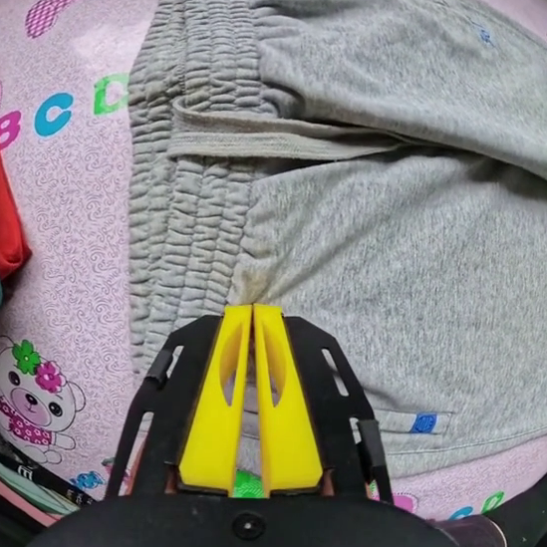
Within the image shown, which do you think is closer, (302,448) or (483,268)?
(302,448)

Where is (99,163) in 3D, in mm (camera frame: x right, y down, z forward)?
(-142, -97, 200)

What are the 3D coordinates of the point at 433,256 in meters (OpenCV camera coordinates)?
(0.126, -0.016, 0.204)

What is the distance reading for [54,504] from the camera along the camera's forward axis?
16.7 cm

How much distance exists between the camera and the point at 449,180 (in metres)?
0.201

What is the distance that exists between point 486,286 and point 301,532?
0.252 meters

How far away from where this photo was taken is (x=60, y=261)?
0.650 feet

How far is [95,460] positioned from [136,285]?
0.186 m

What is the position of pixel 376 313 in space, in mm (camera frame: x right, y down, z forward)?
(78, 28, 204)

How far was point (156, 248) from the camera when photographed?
20.2 centimetres

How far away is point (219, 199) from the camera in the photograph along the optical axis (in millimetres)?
198

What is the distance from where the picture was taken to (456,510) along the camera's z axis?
22.9 cm

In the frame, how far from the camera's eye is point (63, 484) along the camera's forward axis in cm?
19.1

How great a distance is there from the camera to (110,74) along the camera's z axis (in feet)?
0.650

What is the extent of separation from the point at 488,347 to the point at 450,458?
0.120m

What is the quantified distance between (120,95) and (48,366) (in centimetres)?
25.5

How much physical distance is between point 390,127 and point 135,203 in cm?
19.8

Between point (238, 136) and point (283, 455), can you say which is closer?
point (283, 455)

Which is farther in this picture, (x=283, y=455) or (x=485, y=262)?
(x=485, y=262)

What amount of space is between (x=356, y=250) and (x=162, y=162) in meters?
0.160

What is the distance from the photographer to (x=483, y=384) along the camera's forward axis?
0.696 feet
